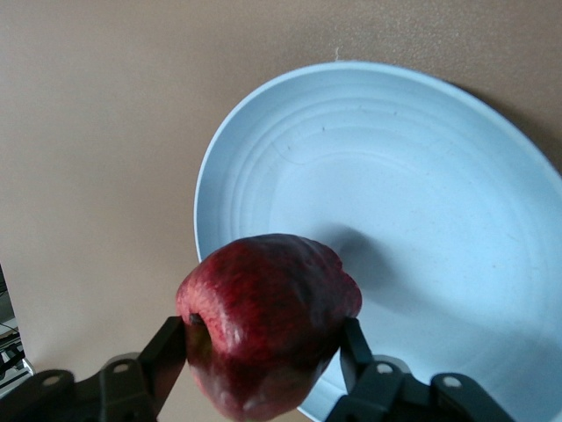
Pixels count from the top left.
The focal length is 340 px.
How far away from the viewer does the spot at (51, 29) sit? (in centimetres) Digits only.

30.1

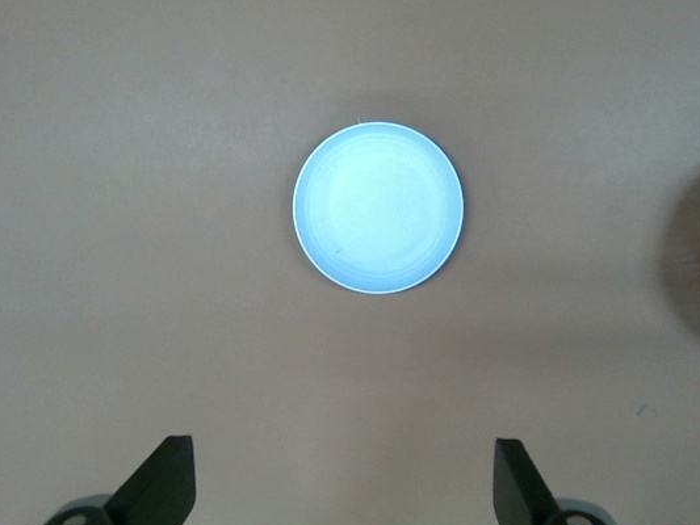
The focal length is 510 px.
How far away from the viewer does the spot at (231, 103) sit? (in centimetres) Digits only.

61.7

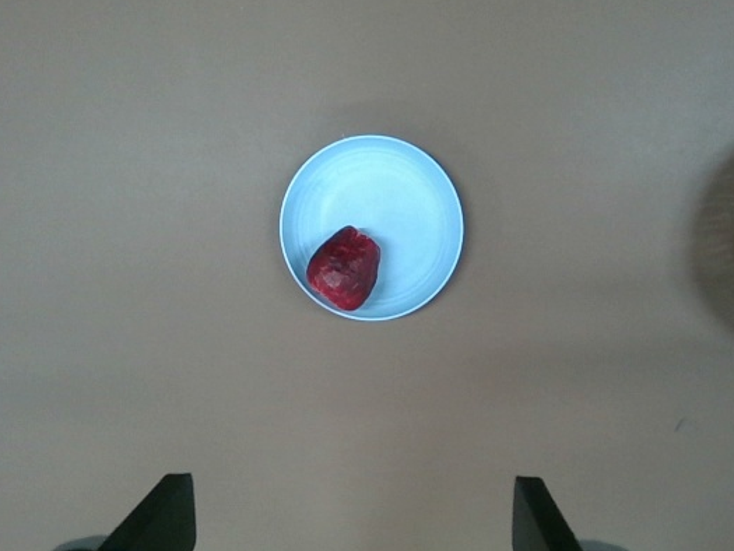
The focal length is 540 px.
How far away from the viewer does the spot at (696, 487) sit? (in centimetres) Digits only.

60.8

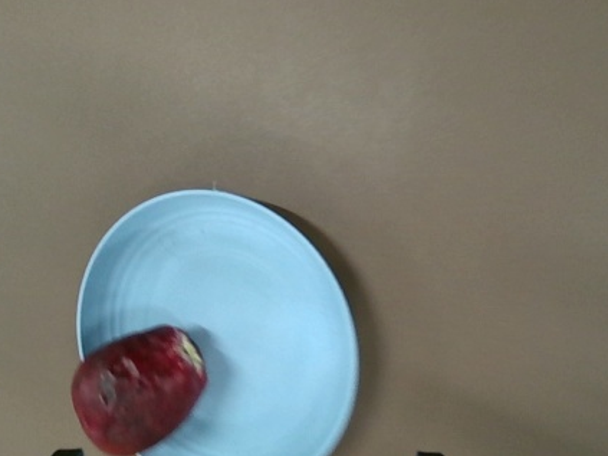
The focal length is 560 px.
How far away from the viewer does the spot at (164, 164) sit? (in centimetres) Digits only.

37.5

